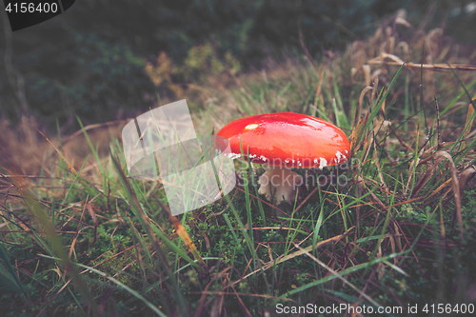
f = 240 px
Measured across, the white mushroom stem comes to 0.04 meters.
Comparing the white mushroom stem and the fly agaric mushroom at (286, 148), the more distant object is the white mushroom stem.
